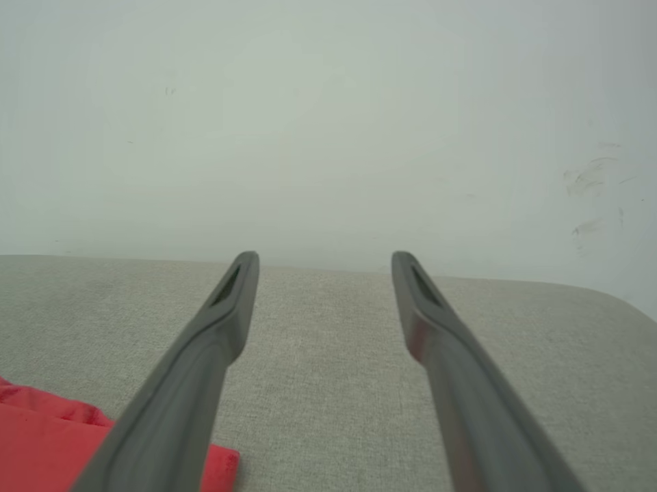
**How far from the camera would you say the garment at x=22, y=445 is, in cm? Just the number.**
20.0

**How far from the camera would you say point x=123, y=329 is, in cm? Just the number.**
34.6

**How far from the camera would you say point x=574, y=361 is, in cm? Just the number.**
31.6

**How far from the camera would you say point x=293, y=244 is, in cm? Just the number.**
68.4

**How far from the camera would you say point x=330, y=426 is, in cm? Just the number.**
24.7

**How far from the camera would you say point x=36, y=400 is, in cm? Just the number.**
23.5

